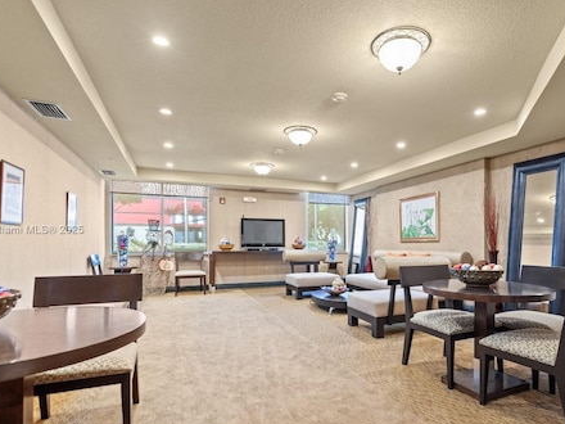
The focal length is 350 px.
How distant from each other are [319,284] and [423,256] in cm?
195

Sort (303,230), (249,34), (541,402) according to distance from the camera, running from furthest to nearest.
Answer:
(303,230) → (249,34) → (541,402)

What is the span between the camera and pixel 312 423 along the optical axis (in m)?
1.99

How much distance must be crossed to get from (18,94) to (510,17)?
3986 millimetres

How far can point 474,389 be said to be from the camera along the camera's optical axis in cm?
218

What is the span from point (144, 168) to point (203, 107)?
12.8 ft

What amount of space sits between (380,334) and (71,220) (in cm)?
436

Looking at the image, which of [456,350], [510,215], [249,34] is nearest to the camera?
[249,34]

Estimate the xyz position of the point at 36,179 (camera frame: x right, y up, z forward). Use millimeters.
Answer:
(-2513, 323, 4073)

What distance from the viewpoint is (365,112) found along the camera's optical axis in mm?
4111

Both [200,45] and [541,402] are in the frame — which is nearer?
[541,402]

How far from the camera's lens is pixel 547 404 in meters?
2.00

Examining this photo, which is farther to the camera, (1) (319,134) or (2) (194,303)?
(2) (194,303)

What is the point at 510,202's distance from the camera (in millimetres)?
4768

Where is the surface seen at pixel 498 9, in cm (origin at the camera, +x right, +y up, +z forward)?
(141, 131, 217)

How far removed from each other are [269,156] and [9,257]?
155 inches

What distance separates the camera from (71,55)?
9.58 ft

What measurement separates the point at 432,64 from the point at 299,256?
211 inches

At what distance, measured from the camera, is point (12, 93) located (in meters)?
3.43

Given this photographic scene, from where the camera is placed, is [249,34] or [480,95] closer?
[249,34]

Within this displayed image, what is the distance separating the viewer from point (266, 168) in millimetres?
6726

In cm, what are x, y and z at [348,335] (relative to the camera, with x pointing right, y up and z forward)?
(75, -139, 378)

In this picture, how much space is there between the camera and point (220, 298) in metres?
6.77
